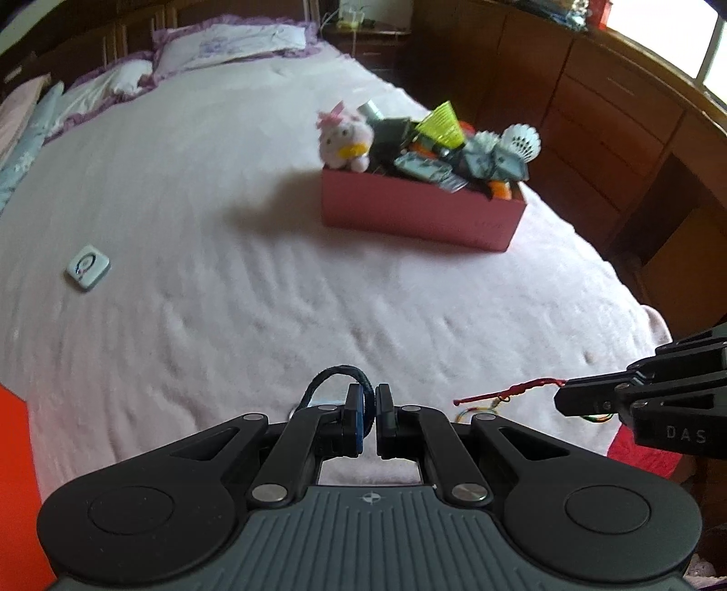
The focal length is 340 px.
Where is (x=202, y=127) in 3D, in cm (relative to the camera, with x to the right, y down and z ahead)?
(-41.3, -44.9, 66.9)

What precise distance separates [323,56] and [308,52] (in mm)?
76

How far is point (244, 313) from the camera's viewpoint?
38.6 centimetres

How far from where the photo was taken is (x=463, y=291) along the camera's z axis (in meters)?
0.436

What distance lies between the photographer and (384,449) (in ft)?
0.331

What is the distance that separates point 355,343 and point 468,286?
0.176 metres

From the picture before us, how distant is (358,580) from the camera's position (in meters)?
0.039

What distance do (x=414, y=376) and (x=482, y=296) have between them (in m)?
0.155

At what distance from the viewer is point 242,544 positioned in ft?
0.145

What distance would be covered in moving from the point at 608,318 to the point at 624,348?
5.5 cm

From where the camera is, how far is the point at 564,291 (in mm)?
456

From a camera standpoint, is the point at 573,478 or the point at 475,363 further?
the point at 475,363

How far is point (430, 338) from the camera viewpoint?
0.390 metres

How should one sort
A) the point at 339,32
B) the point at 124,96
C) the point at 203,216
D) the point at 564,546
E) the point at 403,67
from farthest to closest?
the point at 403,67
the point at 339,32
the point at 124,96
the point at 203,216
the point at 564,546

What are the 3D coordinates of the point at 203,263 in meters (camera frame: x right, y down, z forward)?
(-0.232, -0.065, 0.425)

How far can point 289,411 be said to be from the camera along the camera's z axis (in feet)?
1.068

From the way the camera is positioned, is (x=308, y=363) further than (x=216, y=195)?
No

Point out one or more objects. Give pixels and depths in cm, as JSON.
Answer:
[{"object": "pink plush toy", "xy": [345, 138], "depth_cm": 39.2}, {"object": "pink box", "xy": [418, 213], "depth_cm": 45.3}]
